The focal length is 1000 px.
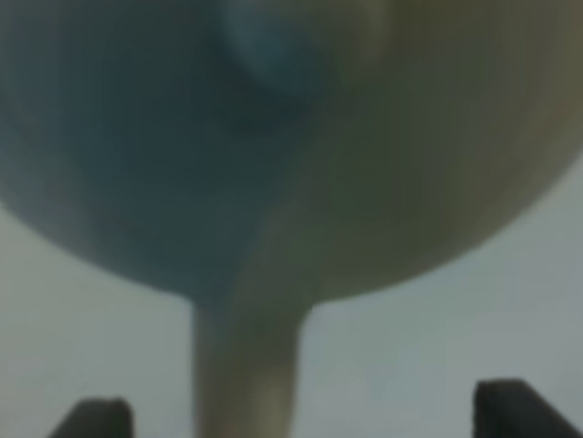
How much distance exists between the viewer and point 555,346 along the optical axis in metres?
0.202

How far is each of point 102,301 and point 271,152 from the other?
0.041 meters

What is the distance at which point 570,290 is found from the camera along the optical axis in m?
0.196

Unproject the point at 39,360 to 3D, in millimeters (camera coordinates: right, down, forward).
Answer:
(-46, 26, 183)

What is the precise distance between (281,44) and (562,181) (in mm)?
60

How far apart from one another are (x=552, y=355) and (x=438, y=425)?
0.088 ft

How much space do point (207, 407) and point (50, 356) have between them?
0.106 feet

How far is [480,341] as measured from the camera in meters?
0.198

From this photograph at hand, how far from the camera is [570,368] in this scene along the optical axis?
0.675 feet

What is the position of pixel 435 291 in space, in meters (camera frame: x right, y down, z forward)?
(0.027, 0.014, 0.191)

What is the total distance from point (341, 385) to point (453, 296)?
0.028 metres

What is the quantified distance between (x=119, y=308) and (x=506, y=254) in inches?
2.84

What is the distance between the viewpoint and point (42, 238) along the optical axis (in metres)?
0.171

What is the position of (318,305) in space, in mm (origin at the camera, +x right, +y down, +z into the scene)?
(5, 16, 189)

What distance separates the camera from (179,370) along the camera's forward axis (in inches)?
7.48

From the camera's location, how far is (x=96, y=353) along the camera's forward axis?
0.184m

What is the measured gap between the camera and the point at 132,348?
185mm

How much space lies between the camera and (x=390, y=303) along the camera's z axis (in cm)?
19.1
